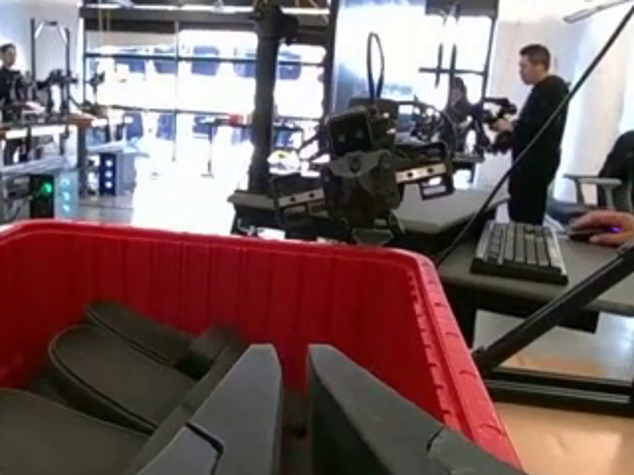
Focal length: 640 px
<question>What's the front-to-back distance from point (250, 444) to point (498, 228), relative to the camera? I need it in cm. Return JSON.</question>
<answer>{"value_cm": 147.2}</answer>
<question>At what distance from the camera does point (173, 295) appear? I need it in cm. Return JSON.</question>
<answer>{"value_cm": 69.3}</answer>
<question>Is point (557, 268) further away from the camera than point (531, 420)? Return JSON.</question>
<answer>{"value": true}</answer>
<question>Between point (252, 278) and point (123, 422), which is at greater depth? Return JSON.</question>
<answer>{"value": "point (252, 278)"}</answer>
<question>Find the distance between point (557, 268) and point (123, 422). I need it in cm. Return JSON.</question>
<answer>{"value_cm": 94.8}</answer>
